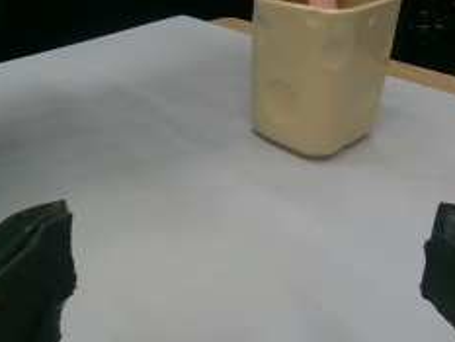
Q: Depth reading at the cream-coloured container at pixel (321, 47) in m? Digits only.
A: 0.268
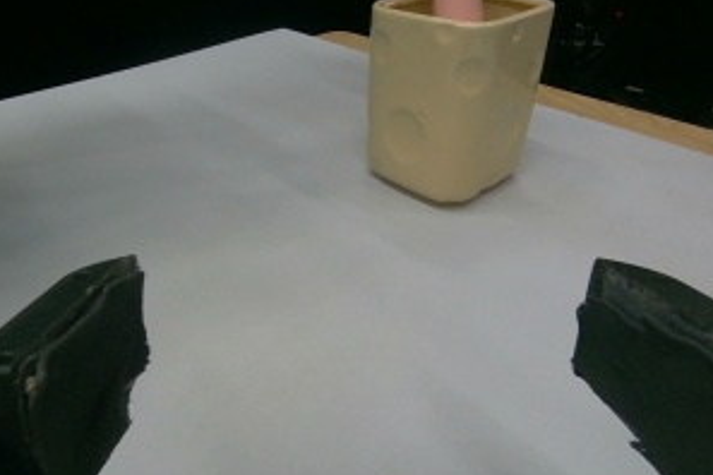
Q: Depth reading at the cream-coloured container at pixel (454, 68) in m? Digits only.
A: 0.267
